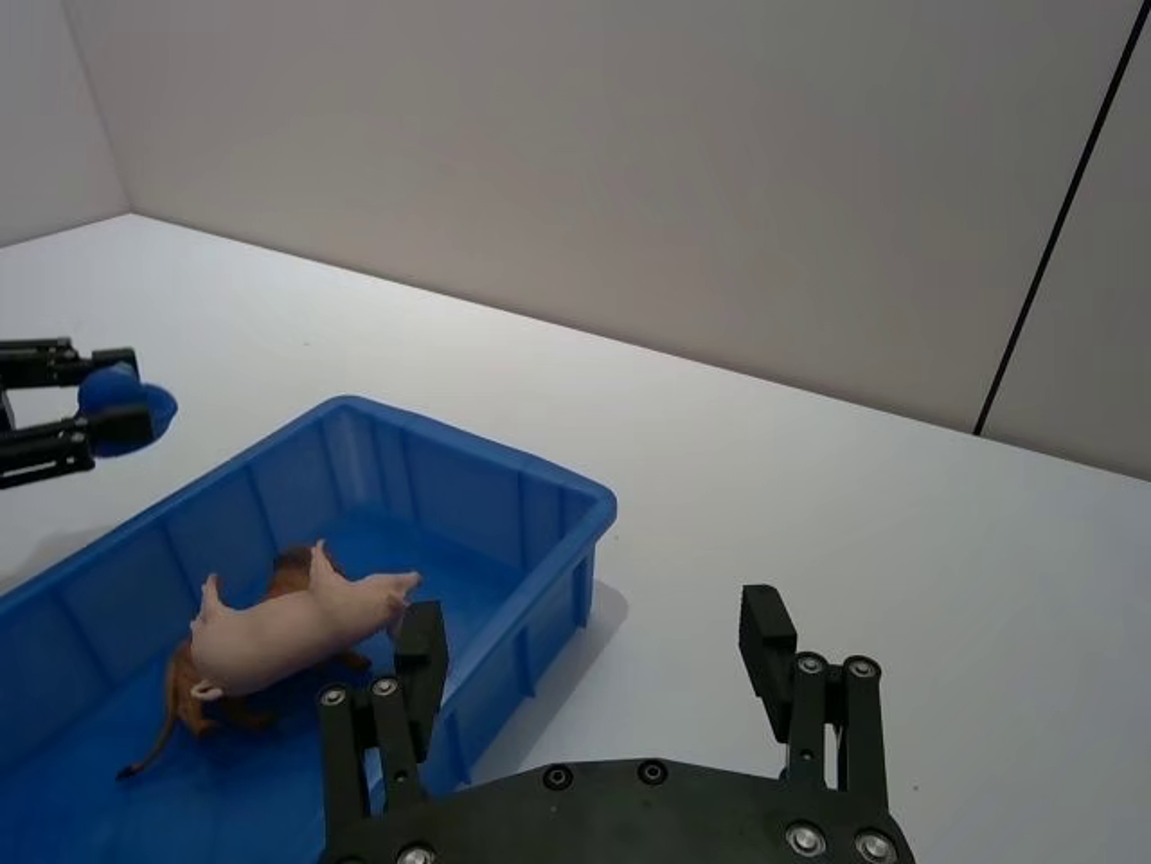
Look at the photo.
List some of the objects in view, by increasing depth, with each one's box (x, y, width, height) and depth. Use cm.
1. pink pig figurine: [191, 540, 230, 162], 27.6 cm
2. brown animal figurine: [117, 547, 253, 232], 32.9 cm
3. blue plastic bin: [0, 398, 615, 466], 37.2 cm

